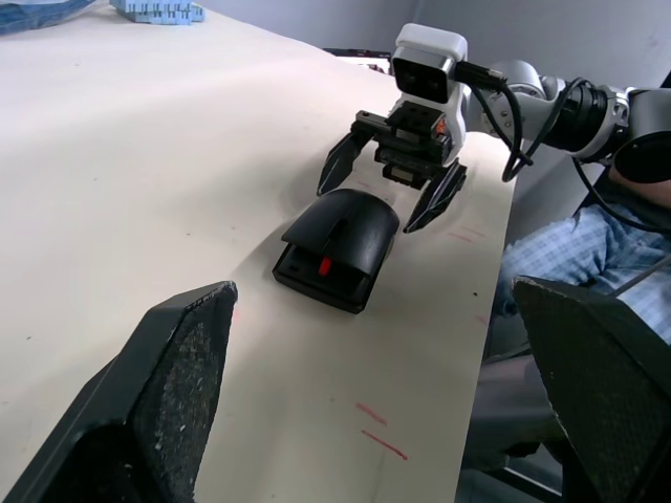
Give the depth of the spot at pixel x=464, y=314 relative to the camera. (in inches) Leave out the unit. 10.3
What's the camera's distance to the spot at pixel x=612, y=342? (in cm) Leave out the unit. 6.8
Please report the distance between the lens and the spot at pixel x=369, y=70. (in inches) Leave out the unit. 30.9
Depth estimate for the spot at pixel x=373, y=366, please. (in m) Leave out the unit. 0.210
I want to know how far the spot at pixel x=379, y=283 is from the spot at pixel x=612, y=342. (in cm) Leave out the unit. 20.2
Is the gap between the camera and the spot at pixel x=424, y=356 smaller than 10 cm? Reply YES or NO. NO
